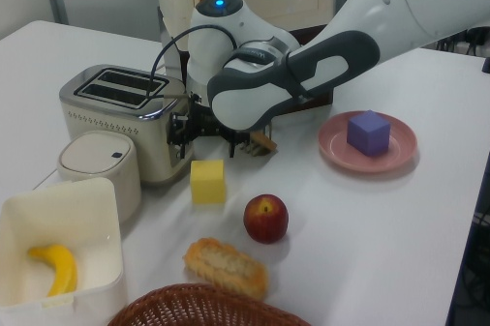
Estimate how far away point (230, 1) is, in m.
0.858
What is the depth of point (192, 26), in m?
0.871
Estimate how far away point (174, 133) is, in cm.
104.0
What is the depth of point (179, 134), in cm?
106.9
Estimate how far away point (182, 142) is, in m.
1.058
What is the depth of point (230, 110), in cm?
79.7
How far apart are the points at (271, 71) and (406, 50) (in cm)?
16.4
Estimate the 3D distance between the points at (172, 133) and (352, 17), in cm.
44.2
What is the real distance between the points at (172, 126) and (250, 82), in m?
0.286
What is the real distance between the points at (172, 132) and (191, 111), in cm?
6.0
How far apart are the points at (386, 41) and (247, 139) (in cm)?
42.4
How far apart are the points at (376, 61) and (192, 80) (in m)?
0.323
